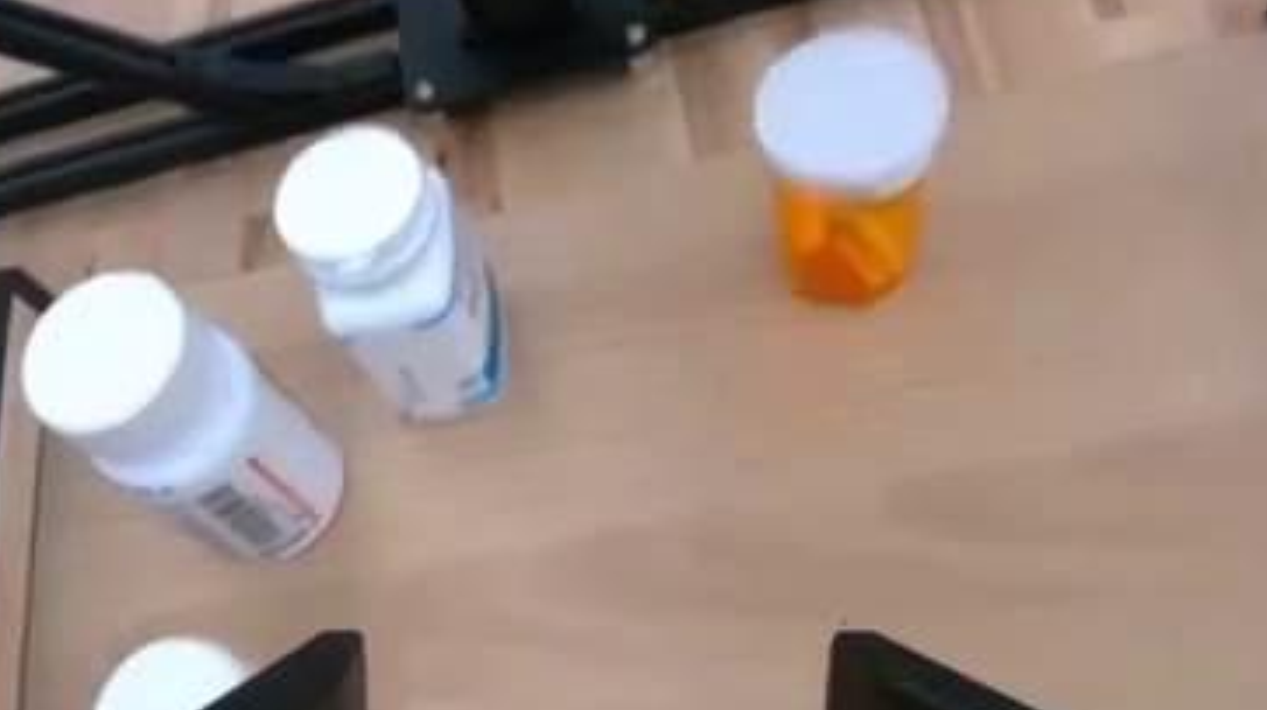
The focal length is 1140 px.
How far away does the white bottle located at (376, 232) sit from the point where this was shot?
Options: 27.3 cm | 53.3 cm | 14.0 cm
27.3 cm
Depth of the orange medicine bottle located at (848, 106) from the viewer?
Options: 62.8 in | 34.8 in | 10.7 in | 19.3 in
10.7 in
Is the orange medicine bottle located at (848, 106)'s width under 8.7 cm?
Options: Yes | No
Yes
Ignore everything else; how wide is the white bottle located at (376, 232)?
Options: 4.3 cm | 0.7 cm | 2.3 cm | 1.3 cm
4.3 cm
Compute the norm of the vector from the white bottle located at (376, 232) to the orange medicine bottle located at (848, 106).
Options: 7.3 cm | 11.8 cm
11.8 cm
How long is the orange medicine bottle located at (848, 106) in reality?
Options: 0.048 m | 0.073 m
0.073 m
